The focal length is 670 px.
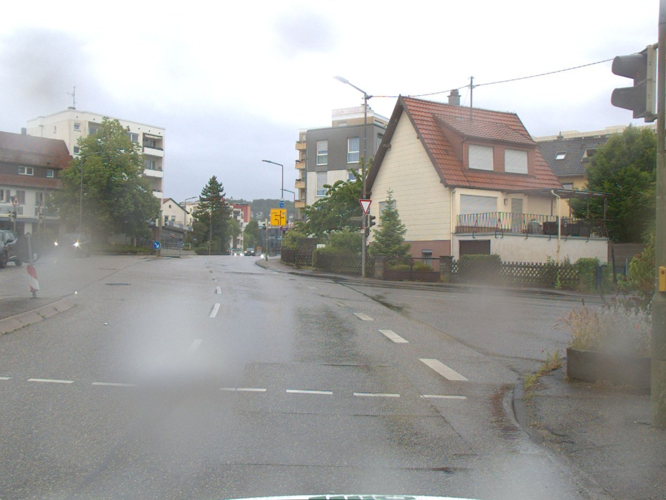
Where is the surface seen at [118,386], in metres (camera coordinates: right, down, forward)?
(-2.29, 1.38, 7.16)

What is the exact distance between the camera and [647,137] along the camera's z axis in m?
39.8

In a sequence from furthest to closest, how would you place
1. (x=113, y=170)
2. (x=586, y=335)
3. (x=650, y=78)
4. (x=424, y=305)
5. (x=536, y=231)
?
(x=113, y=170) → (x=536, y=231) → (x=424, y=305) → (x=586, y=335) → (x=650, y=78)

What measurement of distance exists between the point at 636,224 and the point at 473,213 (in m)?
12.7

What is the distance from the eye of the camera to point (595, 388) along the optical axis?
6985mm

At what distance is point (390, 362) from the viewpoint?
908 centimetres

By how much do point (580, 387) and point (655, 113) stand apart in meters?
2.75

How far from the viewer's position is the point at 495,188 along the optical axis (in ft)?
111

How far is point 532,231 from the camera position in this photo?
35.2 metres

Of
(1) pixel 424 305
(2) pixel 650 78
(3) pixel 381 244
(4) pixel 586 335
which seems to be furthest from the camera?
(3) pixel 381 244

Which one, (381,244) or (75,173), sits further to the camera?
(75,173)

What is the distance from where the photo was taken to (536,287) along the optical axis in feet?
81.8

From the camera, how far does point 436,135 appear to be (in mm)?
34712

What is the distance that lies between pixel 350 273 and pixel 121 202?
1770 inches

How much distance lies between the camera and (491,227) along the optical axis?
111 ft

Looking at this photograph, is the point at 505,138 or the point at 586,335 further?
the point at 505,138

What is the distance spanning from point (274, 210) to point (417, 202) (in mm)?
28893

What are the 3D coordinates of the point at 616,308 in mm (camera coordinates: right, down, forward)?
(3260, 646, 7760)

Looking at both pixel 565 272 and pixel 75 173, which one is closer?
pixel 565 272

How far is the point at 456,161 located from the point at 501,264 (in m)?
8.22

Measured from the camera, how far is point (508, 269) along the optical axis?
30276 mm

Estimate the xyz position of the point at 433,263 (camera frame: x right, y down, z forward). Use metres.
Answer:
(5.09, 0.62, 33.91)

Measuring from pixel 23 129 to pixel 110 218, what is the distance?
18772 millimetres
